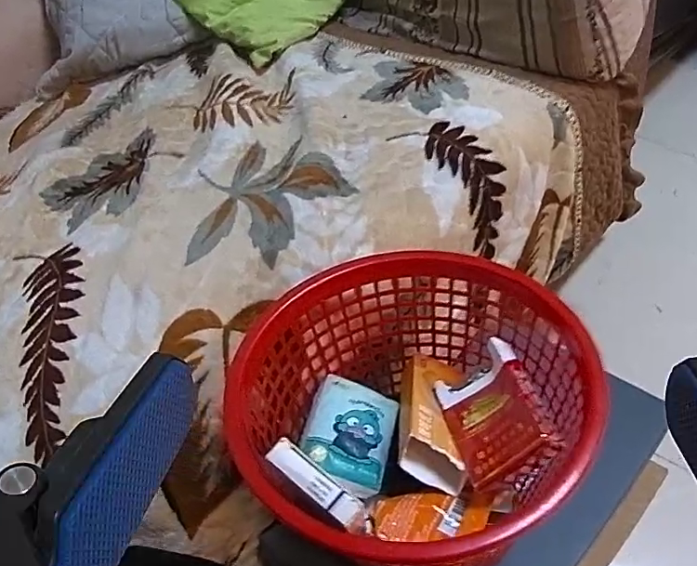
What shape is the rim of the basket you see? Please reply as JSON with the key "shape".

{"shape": "round"}

I wonder if the surface at (143, 405) is further away from the camera than the red carton near (501, 426). (Y/N)

N.

Depth of the blue-green packet near (352, 430) from the viewer (cm)?

36.0 centimetres.

In the actual world, the red carton near (501, 426) is how far from the orange box near (427, 416) (cm)?

4.9 centimetres.

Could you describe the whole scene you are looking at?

I see a plastic basket holding several small packages and cartons, standing in front of a bed or sofa. A leaf-patterned blanket covers the seat, with pillows and a green cloth along the back. Pale flooring shows on the right.

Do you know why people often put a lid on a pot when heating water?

A lid keeps heat and steam in, so the water boils sooner.

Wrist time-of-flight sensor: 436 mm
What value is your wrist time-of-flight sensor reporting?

436 mm

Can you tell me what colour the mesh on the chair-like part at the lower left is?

The mesh there is blue.

